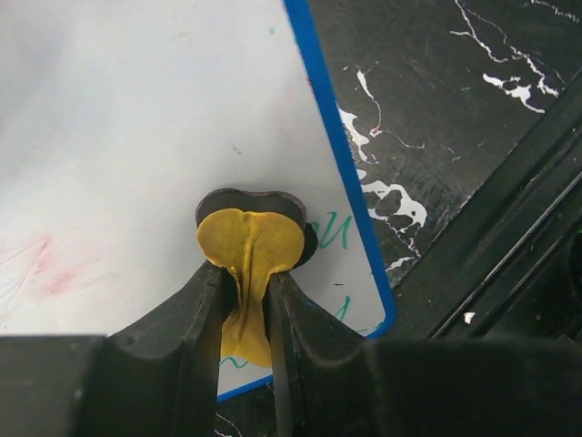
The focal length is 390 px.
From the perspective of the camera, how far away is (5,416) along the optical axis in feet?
0.090

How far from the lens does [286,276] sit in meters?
0.124

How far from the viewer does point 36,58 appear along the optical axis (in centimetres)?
9.2

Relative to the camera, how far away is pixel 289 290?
11.0 centimetres

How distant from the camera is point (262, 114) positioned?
114 mm

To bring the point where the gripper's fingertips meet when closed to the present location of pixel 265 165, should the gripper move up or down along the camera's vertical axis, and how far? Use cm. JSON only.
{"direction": "up", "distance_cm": 3.6}

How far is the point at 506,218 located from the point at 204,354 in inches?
7.78

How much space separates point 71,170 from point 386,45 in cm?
19.8

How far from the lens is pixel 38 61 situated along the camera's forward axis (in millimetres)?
92

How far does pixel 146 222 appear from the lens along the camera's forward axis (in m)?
0.125

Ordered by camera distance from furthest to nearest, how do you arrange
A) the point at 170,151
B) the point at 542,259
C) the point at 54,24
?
1. the point at 542,259
2. the point at 170,151
3. the point at 54,24

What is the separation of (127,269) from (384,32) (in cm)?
20.2

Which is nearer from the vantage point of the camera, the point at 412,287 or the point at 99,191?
the point at 99,191

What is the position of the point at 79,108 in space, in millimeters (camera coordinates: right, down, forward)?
(-57, -30, 101)

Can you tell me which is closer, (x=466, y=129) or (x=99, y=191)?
(x=99, y=191)

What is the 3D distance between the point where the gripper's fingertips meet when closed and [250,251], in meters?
0.025

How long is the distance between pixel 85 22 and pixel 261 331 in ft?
0.345

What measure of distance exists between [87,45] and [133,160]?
3.3 centimetres

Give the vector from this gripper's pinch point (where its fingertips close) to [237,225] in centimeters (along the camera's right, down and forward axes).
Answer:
(0.1, -1.7, -2.5)

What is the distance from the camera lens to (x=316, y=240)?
13.8 cm

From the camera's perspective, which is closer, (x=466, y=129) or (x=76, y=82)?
(x=76, y=82)

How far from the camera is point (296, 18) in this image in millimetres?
102

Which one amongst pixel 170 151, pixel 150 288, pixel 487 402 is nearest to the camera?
pixel 487 402

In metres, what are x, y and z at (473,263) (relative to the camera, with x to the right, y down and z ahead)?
(0.100, 0.025, 0.228)

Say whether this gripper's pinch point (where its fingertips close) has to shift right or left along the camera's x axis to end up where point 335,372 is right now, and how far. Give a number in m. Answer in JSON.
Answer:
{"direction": "right", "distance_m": 0.023}

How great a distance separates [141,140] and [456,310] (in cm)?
19.2

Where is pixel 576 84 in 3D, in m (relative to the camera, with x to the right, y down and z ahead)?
(0.153, -0.072, 0.227)
